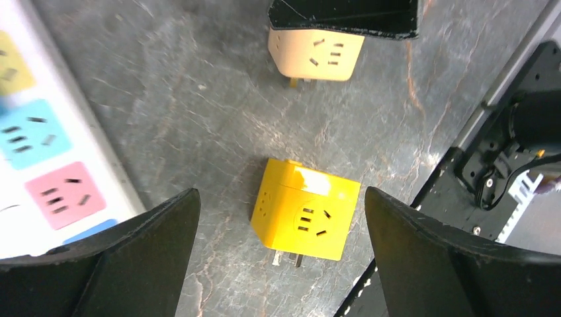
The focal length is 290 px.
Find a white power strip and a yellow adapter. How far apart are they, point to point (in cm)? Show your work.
White power strip: at (69, 196), depth ≈ 17.8 cm
Yellow adapter: at (306, 198), depth ≈ 19.2 cm
Offset in the image plane ≈ 15.0 cm
Depth offset = 19.2 - 17.8 = 1.4 cm
Distance = √(offset in the image plane² + depth offset²) = √(15.0² + 1.4²) = 15.1 cm
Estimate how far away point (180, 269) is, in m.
0.121
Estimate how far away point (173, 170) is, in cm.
22.3
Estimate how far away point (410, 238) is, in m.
0.097
